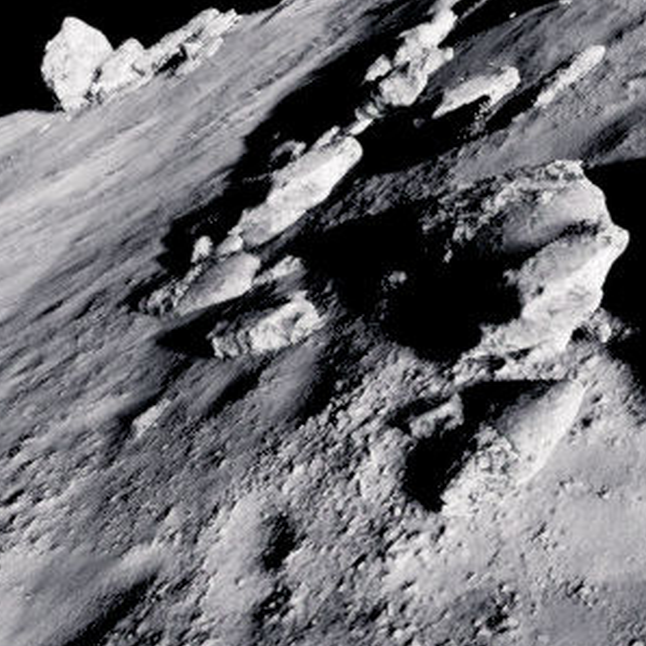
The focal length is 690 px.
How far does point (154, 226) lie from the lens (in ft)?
41.4

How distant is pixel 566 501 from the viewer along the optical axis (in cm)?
415

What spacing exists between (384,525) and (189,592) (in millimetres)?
1392

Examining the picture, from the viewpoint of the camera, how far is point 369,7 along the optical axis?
19442mm

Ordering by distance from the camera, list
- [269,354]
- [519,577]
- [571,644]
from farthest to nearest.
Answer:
1. [269,354]
2. [519,577]
3. [571,644]

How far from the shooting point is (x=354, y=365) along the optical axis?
574 cm

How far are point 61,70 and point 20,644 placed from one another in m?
29.6

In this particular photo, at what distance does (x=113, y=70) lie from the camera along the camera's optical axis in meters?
28.4

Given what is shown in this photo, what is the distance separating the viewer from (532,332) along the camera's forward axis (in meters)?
4.89

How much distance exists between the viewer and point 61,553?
209 inches

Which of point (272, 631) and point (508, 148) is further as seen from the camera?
point (508, 148)

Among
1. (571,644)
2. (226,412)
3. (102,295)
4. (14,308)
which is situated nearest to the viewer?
(571,644)

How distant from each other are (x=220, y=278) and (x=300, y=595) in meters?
4.91

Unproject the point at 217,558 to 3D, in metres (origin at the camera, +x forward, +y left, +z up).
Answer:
(4.60, 0.73, -1.64)

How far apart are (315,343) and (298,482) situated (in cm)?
174

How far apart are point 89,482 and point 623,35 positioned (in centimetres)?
745

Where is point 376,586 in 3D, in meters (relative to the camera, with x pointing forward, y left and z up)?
(4.08, -0.30, -1.58)

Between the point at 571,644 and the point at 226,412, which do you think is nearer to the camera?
the point at 571,644

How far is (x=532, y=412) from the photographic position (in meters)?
4.45

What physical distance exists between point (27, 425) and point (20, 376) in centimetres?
171

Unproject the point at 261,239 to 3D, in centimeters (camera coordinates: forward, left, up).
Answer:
(909, 85, 103)

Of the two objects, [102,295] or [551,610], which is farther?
[102,295]

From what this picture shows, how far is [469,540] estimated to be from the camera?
4.14 m
